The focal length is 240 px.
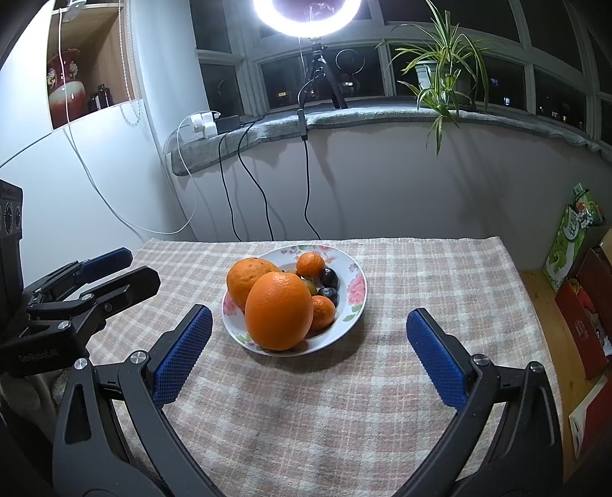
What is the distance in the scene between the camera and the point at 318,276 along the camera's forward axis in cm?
30.0

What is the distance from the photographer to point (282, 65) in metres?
1.009

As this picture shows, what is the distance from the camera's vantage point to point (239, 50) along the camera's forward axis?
0.921 metres

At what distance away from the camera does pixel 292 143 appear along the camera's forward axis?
0.496m

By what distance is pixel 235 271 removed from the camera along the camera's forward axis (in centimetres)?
26.2

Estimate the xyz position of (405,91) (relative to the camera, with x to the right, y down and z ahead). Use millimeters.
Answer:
(487, -750, 926)

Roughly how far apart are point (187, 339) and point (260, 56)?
1.367m

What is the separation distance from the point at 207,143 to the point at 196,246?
27.2 cm

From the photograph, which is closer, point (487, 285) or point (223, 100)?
point (487, 285)

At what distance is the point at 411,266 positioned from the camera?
1.033 ft

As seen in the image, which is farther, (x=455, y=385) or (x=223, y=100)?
(x=223, y=100)

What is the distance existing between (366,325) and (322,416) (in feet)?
0.382

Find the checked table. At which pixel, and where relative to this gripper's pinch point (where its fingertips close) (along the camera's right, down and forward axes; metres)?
[420,275], offset (0.155, 0.010, 0.170)

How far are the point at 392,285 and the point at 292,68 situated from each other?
1.238 metres

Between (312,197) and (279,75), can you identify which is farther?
(279,75)

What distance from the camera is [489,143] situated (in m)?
0.368

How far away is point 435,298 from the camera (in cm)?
26.1

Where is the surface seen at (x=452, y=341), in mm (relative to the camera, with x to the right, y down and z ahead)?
(57, 40, 75)
